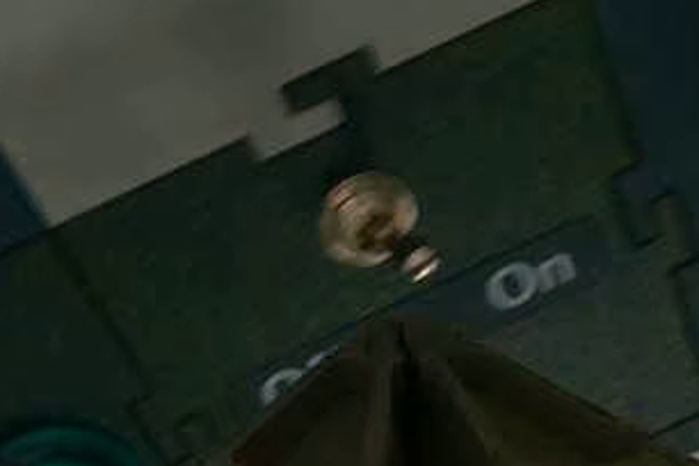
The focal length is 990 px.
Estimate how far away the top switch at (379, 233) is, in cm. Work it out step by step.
Physical size ≈ 1.7 cm
Endpoints: (373, 267), (391, 177)
Size in pixels = √((391 − 373)² + (267 − 177)²) = 92 px
Depth = focal length × physical size ÷ size in pixels = 990 × 1.7 ÷ 92 = 18.3 cm
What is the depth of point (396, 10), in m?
0.166
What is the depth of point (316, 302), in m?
0.185
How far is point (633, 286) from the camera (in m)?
0.195
